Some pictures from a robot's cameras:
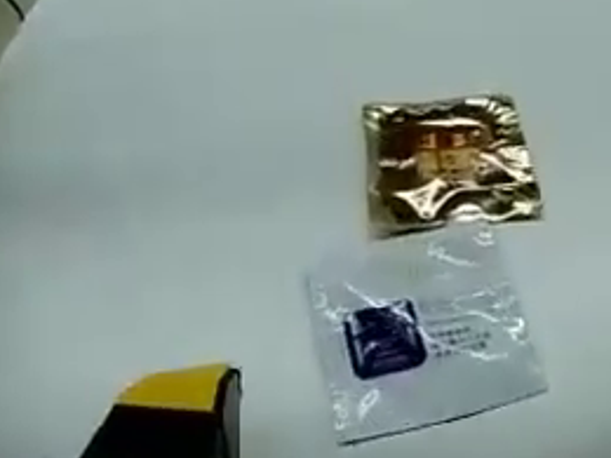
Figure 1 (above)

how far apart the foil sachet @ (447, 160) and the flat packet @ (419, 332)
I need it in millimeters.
71mm

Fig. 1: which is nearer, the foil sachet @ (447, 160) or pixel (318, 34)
the foil sachet @ (447, 160)

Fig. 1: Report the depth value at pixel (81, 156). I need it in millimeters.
228mm

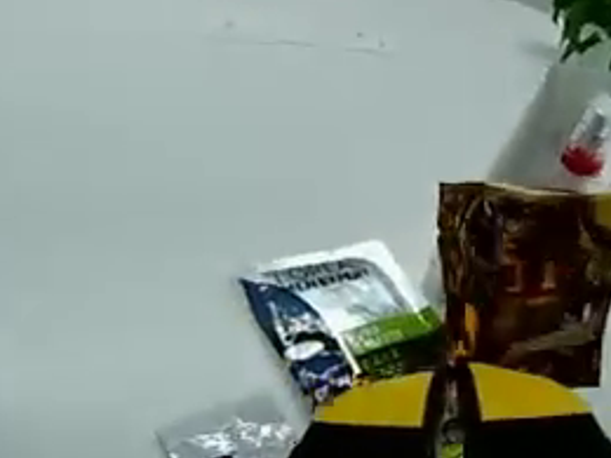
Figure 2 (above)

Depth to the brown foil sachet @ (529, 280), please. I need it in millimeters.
132mm

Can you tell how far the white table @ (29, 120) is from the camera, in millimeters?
341mm

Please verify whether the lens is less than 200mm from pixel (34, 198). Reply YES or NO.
NO

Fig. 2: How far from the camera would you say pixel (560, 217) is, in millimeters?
129mm

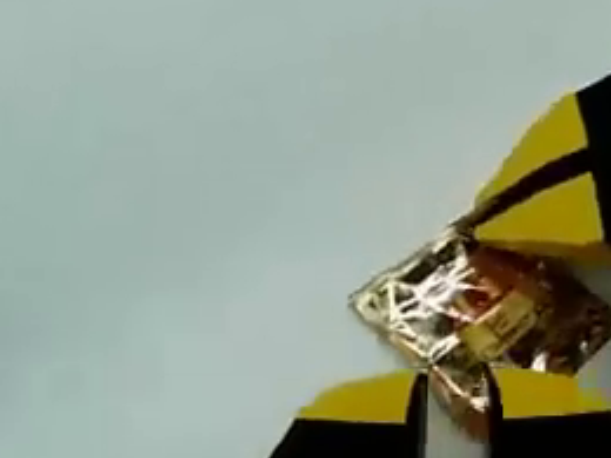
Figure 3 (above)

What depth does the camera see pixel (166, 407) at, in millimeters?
142mm

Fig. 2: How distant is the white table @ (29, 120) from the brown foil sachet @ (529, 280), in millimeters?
364mm

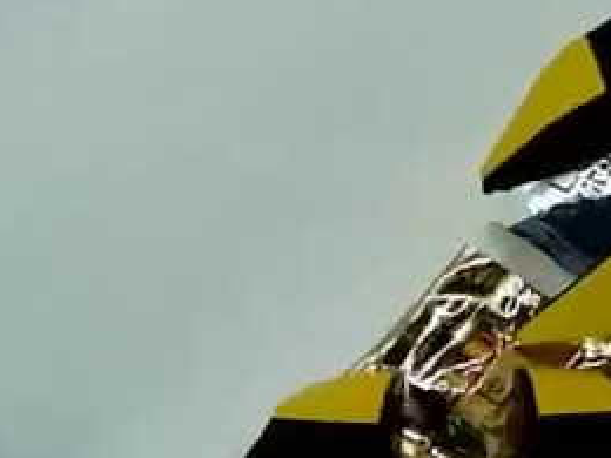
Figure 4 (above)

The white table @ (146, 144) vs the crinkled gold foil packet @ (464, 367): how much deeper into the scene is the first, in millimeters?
103mm

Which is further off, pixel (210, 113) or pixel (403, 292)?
pixel (210, 113)

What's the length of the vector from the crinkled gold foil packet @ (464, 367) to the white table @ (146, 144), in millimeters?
178mm

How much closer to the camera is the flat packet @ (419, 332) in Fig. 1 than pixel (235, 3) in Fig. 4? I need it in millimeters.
145mm

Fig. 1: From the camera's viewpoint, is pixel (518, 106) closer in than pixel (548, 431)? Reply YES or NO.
NO

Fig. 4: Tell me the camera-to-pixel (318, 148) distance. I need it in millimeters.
201mm

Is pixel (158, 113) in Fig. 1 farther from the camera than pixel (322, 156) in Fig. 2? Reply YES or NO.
NO

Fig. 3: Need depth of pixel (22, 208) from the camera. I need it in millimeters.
191mm

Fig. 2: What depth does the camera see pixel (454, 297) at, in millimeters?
138mm

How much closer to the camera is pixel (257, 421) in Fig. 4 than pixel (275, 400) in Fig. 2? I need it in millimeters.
110mm

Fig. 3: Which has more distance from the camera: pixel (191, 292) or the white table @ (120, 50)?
the white table @ (120, 50)

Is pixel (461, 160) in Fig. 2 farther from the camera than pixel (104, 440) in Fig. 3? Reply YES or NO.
YES

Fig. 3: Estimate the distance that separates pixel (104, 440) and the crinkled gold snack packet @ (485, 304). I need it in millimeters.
128mm

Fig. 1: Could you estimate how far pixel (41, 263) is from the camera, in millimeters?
198mm

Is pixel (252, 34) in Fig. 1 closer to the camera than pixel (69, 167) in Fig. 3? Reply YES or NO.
NO

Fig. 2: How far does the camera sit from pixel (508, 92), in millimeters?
709mm

